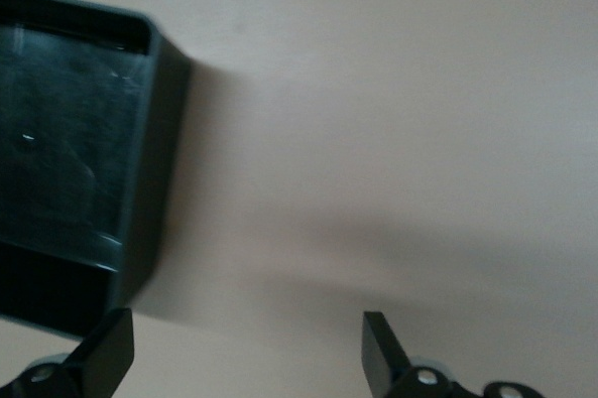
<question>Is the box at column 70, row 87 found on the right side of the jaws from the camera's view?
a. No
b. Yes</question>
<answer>a</answer>
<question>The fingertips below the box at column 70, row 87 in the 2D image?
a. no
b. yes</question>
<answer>b</answer>
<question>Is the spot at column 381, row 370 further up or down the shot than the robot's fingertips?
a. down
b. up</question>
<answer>a</answer>
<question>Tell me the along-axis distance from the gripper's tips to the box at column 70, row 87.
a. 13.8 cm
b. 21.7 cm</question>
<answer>b</answer>
